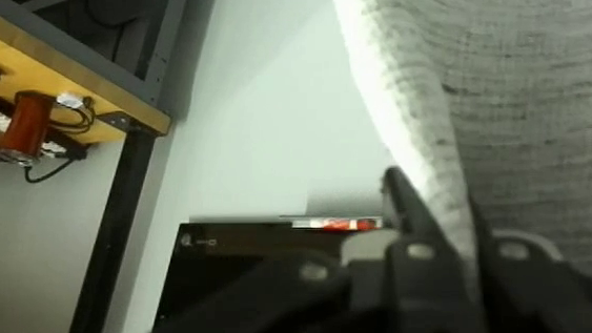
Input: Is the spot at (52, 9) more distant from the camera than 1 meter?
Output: yes
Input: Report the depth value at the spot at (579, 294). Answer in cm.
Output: 11.6 centimeters
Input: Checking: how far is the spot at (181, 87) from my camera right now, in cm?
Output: 205.1 centimeters
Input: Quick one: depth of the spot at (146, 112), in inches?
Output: 76.4 inches
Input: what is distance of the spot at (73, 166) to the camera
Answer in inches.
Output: 85.8 inches
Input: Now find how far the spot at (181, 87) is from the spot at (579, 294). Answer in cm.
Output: 197.9 centimeters
